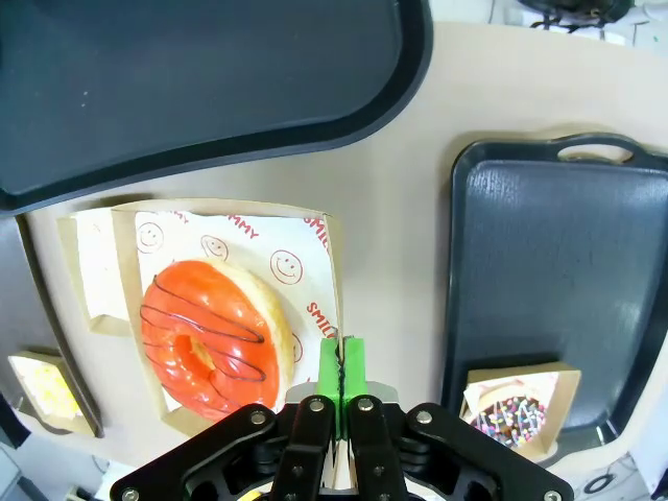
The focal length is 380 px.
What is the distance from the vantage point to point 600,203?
0.297 m

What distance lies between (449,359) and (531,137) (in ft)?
0.748

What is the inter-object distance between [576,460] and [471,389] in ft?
1.042

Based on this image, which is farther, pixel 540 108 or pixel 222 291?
pixel 540 108

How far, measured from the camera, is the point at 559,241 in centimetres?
31.5

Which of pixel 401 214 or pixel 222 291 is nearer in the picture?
pixel 222 291

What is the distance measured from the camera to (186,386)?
0.181 metres

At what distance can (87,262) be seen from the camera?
37.8 cm

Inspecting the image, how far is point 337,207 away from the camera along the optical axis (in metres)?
0.330

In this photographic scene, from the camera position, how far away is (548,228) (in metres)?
0.312

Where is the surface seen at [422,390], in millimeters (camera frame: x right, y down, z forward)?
(98, 148, 400)

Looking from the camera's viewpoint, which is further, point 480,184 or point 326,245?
point 480,184

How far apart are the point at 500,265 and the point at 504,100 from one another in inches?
5.88

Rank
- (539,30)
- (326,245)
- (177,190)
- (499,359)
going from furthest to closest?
(499,359), (177,190), (539,30), (326,245)

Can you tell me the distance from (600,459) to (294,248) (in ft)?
2.047

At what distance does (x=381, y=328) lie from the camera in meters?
0.373

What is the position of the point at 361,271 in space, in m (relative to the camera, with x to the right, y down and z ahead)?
(0.025, 0.012, 0.351)

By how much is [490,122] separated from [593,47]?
0.447 ft

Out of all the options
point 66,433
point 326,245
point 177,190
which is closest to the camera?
point 326,245

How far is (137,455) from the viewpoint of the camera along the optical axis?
1.690 feet

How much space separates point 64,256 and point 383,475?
0.452 metres

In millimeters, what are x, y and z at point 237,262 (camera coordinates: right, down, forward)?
(-45, 2, 172)

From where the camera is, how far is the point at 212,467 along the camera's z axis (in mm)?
84
